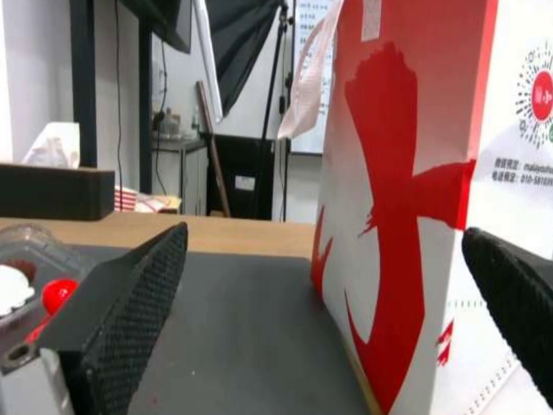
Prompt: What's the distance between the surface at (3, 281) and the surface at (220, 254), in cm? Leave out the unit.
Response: 28.6

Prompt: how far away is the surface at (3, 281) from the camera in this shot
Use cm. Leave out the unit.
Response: 36.2

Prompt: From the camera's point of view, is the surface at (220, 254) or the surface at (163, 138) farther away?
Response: surface at (163, 138)

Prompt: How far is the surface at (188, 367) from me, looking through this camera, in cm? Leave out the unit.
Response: 31.0

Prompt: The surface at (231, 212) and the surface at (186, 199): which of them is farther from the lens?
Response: surface at (231, 212)

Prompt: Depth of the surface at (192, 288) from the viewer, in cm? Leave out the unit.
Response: 45.5

